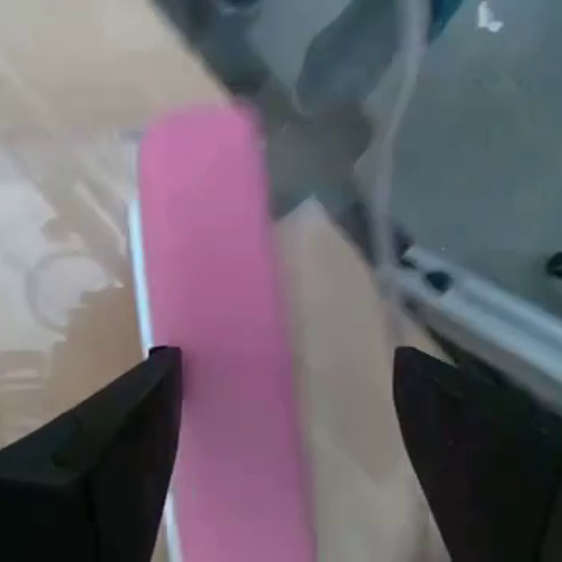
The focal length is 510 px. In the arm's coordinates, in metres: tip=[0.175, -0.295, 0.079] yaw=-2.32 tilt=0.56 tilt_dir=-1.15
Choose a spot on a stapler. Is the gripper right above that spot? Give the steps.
Stapler: at (217, 327)
Spot straight below the gripper: (279, 372)
Gap right in the image ≈ -0.015 m
Gap up in the image ≈ 0.010 m
Image right, in the arm's axes = (cos(yaw), sin(yaw)) = (cos(-2.32), sin(-2.32)) = (-0.681, -0.732)
Image up, in the arm's axes = (-sin(yaw), cos(yaw)) = (0.732, -0.681)
Move = gap right * image right + gap up * image up = -0.015 * (-0.681, -0.732) + 0.010 * (0.732, -0.681) = (0.018, 0.004) m
Goal = tip + move = (0.175, -0.295) + (0.018, 0.004) = (0.193, -0.291) m
Distance to move = sqrt(0.018^2 + 0.004^2) = 0.018 m
Lined up (within 0.02 m)? 0.018 < 0.02, so yes
